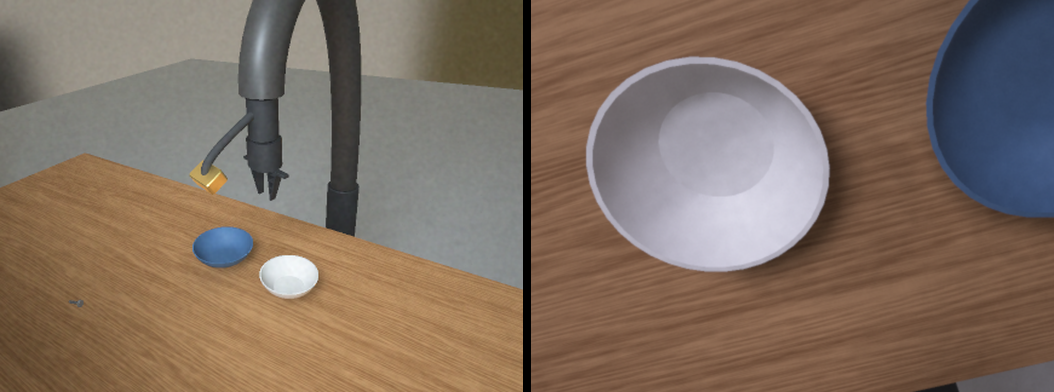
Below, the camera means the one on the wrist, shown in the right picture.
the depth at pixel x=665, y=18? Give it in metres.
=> 0.269m or so.
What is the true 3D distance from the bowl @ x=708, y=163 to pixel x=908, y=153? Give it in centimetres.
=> About 11.2cm.
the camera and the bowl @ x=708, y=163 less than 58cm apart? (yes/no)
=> Yes
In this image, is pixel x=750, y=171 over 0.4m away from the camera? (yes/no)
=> No
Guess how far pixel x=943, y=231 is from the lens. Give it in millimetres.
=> The camera is 334mm from pixel x=943, y=231.
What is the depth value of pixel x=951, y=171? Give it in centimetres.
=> 26.9cm.
